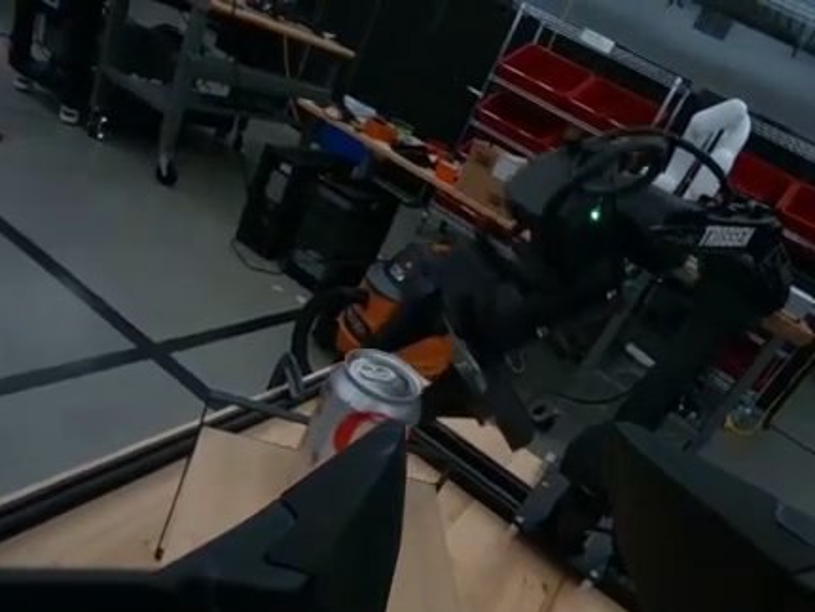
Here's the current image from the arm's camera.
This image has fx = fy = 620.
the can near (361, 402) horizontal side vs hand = Left
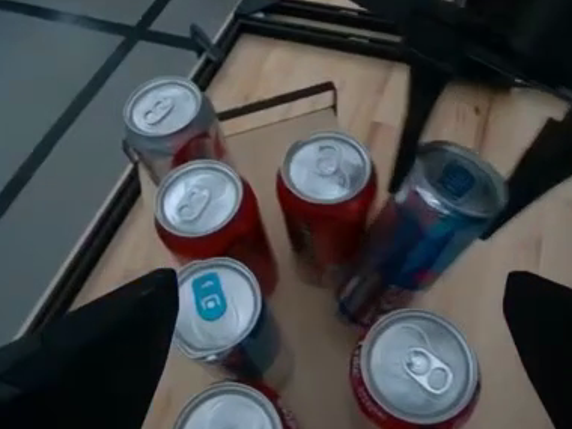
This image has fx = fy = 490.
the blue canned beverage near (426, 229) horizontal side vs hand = Right
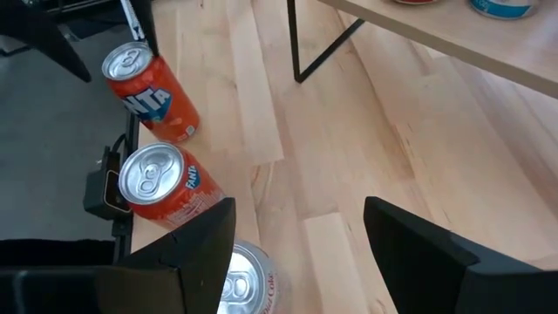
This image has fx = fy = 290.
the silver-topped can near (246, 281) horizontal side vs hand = Left
